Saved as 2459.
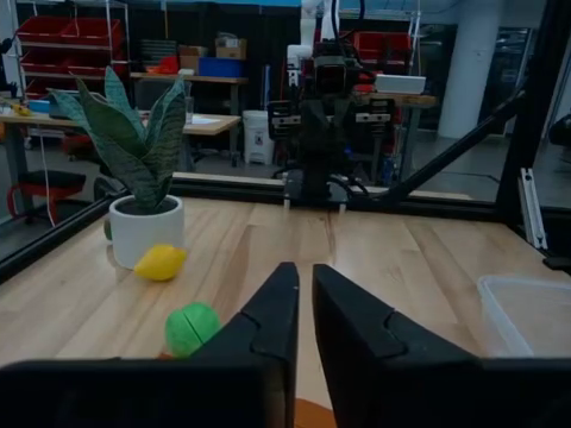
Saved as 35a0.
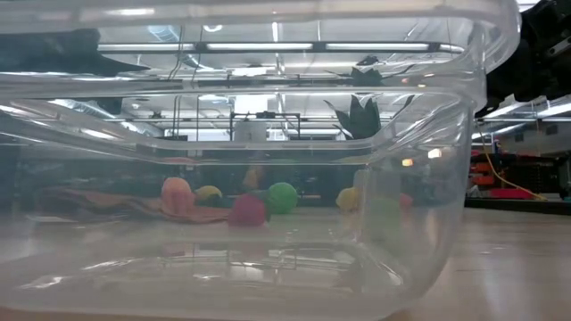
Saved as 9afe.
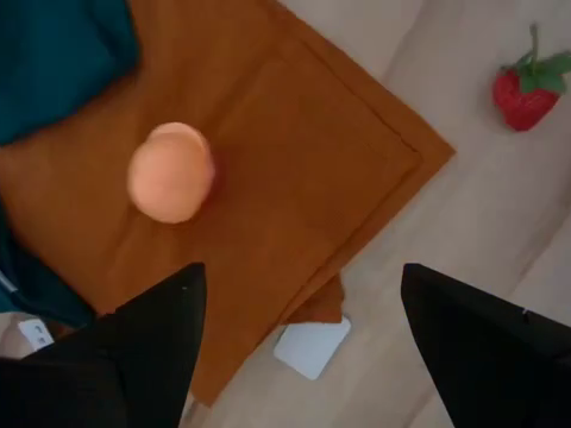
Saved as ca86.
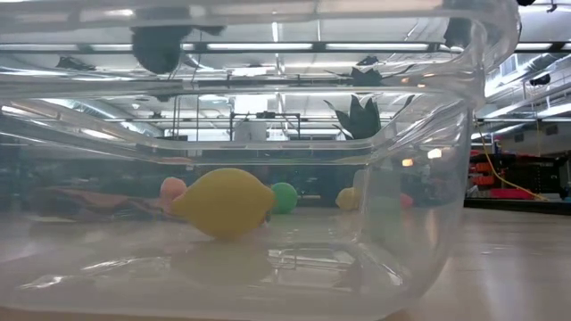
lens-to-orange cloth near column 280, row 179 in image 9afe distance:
246 mm.
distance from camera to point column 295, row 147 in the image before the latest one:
243 mm.
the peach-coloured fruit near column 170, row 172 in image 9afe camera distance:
215 mm.
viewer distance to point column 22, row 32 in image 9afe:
239 mm.
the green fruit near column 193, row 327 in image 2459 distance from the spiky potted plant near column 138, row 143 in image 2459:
227 mm.
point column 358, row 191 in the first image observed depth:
796 mm.
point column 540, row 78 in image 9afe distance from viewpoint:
201 mm.
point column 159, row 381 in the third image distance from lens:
72 mm.
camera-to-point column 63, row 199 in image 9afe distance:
252 mm.
